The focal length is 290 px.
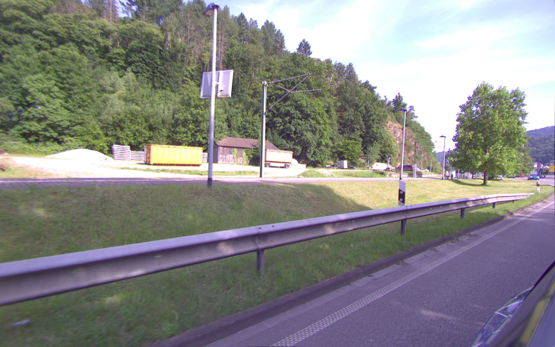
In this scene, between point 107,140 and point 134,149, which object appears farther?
point 134,149

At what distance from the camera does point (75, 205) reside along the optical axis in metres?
4.75

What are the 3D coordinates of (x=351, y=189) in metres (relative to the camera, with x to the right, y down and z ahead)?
(3.10, 0.75, 11.48)

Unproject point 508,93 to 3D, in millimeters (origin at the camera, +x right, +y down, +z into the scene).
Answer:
(25489, -8043, 31135)

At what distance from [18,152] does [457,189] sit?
63054 mm

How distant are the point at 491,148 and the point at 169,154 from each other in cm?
3911

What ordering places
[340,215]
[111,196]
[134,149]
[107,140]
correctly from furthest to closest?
[134,149] > [107,140] > [340,215] > [111,196]

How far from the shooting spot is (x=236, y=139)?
66.4m

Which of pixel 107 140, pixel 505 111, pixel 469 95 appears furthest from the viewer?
pixel 107 140

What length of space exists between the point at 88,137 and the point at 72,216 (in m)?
60.0

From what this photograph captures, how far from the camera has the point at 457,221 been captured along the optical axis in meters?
7.83

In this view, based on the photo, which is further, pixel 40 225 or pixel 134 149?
pixel 134 149

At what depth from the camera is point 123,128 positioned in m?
57.8

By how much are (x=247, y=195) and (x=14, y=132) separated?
213ft

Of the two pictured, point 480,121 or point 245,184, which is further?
point 480,121

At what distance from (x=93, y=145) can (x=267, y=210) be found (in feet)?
194

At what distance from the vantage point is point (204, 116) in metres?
59.8

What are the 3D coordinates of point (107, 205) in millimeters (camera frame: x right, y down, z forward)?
(-2912, 588, 5017)

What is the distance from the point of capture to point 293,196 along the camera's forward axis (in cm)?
851

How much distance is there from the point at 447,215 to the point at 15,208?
35.0 feet

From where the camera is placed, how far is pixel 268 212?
22.6ft

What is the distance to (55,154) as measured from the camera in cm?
4611

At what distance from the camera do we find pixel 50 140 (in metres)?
54.8
